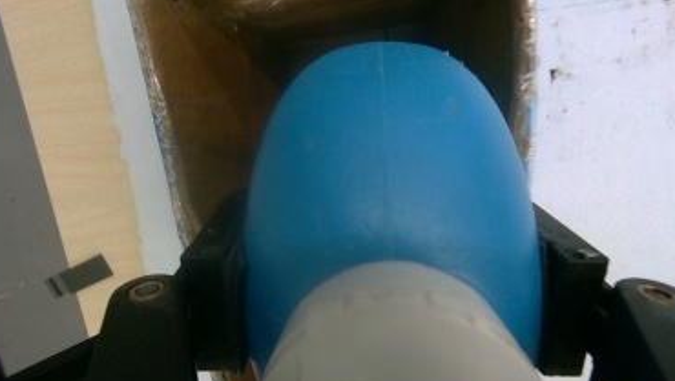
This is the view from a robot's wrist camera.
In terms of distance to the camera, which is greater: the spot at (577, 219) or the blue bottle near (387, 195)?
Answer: spot at (577, 219)
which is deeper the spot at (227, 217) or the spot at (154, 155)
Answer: spot at (154, 155)
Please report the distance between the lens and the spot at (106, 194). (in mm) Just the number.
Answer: 315
